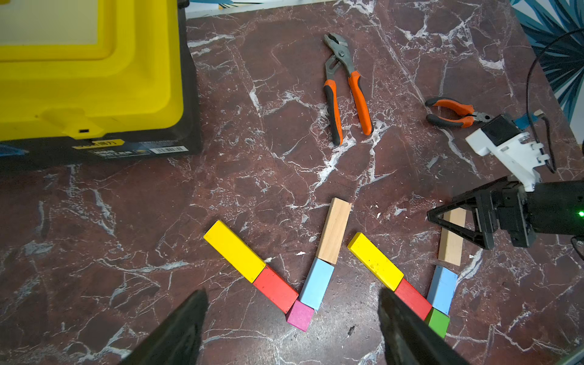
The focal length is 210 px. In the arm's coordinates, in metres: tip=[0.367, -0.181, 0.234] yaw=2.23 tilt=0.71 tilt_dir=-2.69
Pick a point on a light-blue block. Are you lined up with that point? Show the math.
Light-blue block: pixel (321, 270)
Spot straight below the gripper: (265, 251)
Error right in the picture ≈ 0.080 m
Error up in the picture ≈ -0.024 m
Picture right, in the arm's axes = (cos(yaw), sin(yaw)) = (cos(2.23), sin(2.23)) = (-0.612, 0.790)
Picture up, in the arm's axes = (-sin(yaw), cos(yaw)) = (-0.790, -0.612)
Move = error right × picture right + error up × picture up = 0.080 × (-0.612, 0.790) + (-0.024) × (-0.790, -0.612) = (-0.030, 0.078) m
Target = tip + move = (0.367, -0.181) + (-0.030, 0.078) = (0.337, -0.103) m
Length of the move = √((-0.030)² + 0.078²) = 0.084 m
Lined up (within 0.02 m)? 0.084 ≥ 0.02, so no
